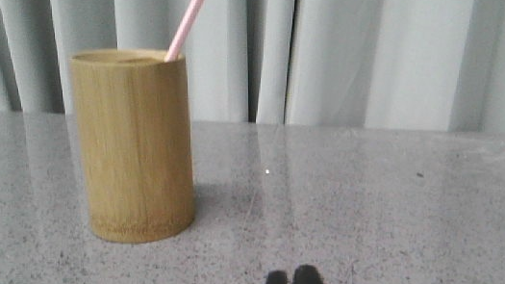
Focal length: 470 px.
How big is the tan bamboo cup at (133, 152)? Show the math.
Physical span ~ 15.0 cm
Edge pixels: (127, 50), (139, 242)
Apparent span = sqrt((139 - 127)**2 + (242 - 50)**2) = 192 px
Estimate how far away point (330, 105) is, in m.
0.69
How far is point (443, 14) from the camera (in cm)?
63.4
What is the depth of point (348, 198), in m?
0.44
